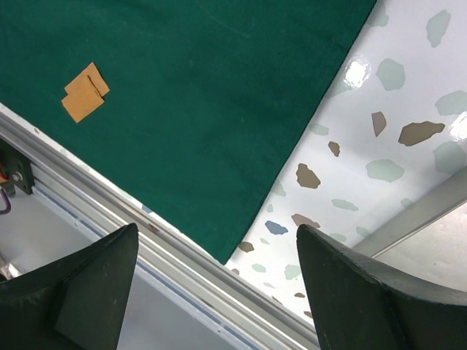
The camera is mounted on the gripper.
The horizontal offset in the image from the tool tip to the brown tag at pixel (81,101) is 13 centimetres left.
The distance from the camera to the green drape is 20 centimetres.
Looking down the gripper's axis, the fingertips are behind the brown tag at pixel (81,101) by 16 centimetres.
